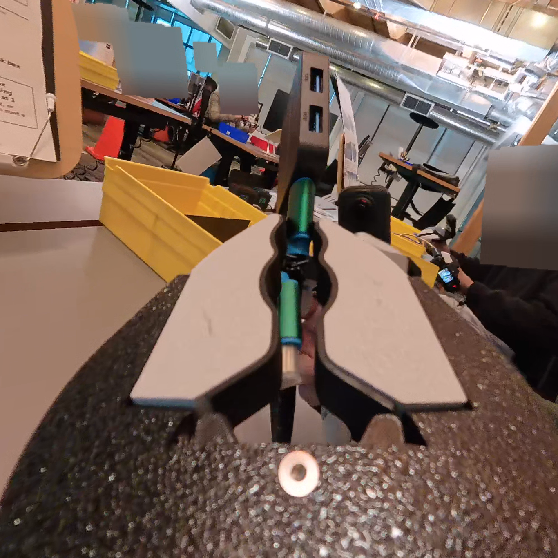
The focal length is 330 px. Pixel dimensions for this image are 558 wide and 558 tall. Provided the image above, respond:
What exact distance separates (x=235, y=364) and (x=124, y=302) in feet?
1.180

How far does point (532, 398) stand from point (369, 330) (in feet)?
0.109

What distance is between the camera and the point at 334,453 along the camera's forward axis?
5.4 cm

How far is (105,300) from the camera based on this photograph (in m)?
0.384

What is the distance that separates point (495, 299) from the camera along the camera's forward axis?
3.451ft

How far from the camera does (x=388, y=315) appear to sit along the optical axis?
81mm

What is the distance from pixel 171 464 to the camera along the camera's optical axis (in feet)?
0.178

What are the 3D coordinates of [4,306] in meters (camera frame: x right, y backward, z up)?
(-0.248, -0.322, -0.022)

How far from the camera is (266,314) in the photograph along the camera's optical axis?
0.083 meters

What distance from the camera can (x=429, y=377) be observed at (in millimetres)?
68

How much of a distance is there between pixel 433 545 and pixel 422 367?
31 mm

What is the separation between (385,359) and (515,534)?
32 millimetres

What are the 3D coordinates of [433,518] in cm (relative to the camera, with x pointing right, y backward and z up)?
(2.1, -4.7, -3.2)

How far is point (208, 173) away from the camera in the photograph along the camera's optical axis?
145.73 inches

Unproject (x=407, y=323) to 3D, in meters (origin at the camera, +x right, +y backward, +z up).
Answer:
(0.031, -0.079, -0.010)

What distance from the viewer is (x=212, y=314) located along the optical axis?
8.4 cm
